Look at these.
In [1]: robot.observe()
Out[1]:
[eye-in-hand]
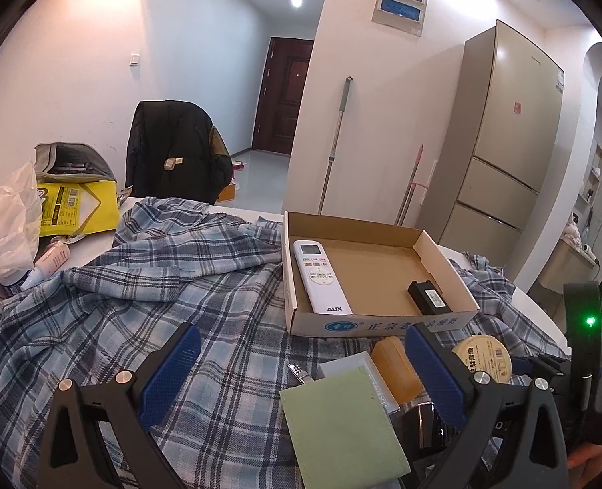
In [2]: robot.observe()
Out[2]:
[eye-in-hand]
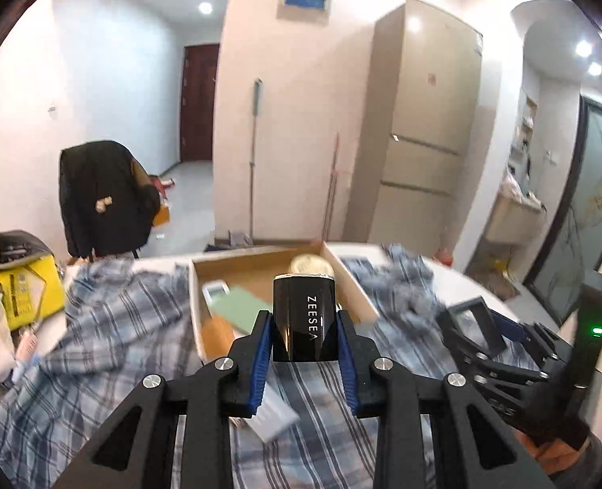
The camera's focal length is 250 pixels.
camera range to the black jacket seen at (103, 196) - 99 centimetres
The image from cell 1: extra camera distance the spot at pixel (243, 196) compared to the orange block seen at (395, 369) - 223 centimetres
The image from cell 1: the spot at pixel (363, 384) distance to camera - 16 centimetres
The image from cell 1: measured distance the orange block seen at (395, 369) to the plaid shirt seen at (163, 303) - 23 centimetres
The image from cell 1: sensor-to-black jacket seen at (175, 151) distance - 114 centimetres
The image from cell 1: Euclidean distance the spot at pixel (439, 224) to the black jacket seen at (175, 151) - 150 centimetres
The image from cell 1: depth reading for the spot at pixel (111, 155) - 131 centimetres
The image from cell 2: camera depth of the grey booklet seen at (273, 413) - 21 centimetres
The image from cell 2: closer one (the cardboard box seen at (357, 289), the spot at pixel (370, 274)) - The cardboard box seen at (357, 289)
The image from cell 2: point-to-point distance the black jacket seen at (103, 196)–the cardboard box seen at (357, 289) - 134 centimetres
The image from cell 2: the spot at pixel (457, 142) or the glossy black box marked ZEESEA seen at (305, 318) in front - The glossy black box marked ZEESEA seen at (305, 318)
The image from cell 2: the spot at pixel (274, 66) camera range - 121 centimetres
